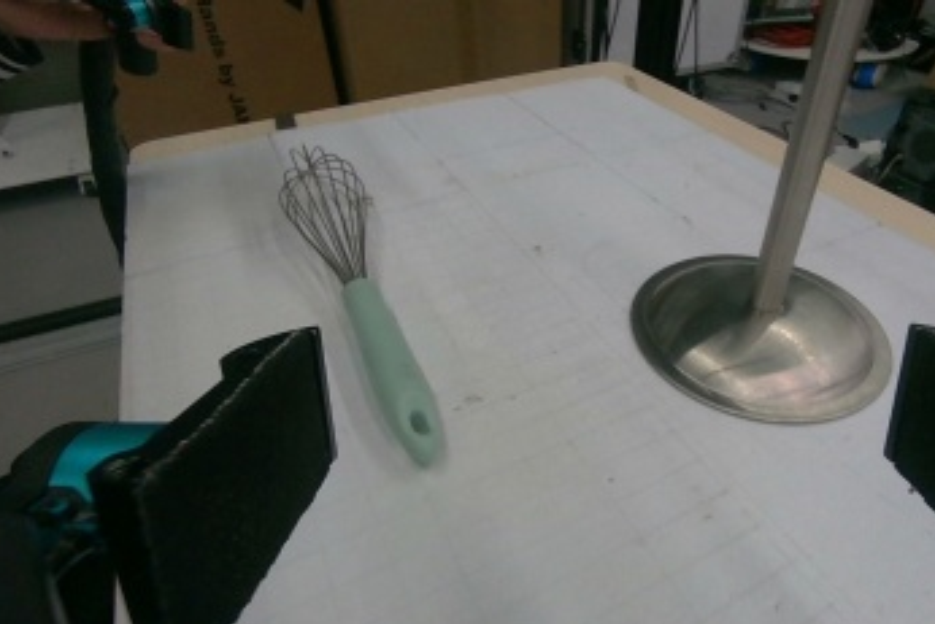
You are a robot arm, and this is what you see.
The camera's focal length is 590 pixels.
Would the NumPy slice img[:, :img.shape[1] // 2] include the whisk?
yes

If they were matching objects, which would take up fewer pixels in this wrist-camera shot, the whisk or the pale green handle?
the whisk

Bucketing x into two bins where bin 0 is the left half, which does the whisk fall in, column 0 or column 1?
column 0

